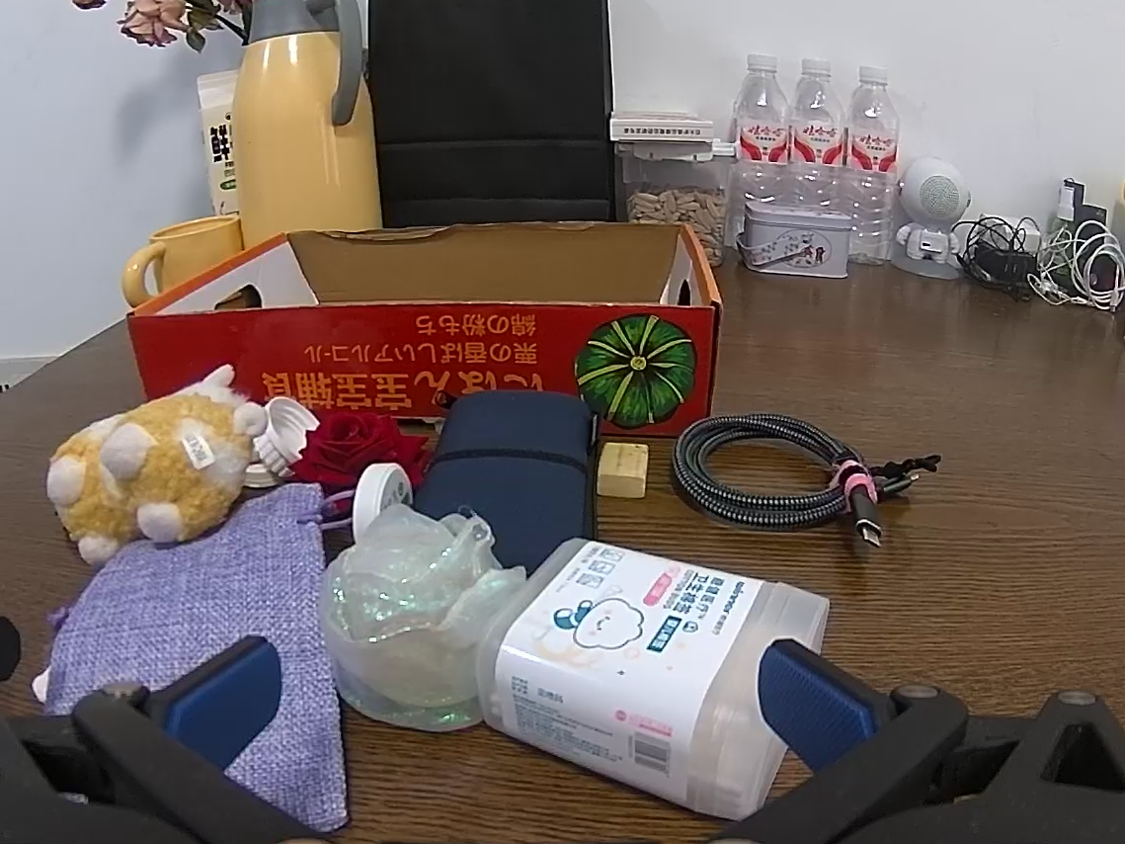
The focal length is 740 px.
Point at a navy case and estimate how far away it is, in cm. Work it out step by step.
Pixel: (512, 459)
Edges: (424, 481), (592, 481)
Size in pixels = 592 - 424 = 168 px
Real size ≈ 6.7 cm
Distance from the camera = focal length · real size / size in pixels = 740 · 6.7 / 168 = 29.5 cm
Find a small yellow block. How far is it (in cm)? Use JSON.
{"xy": [621, 467], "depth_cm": 32.4}
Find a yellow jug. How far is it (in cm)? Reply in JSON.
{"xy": [303, 111], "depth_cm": 58.3}
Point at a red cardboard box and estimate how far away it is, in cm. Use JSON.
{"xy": [385, 321], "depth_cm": 35.8}
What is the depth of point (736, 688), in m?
0.166
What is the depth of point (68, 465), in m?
0.261
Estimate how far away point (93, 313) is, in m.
1.021
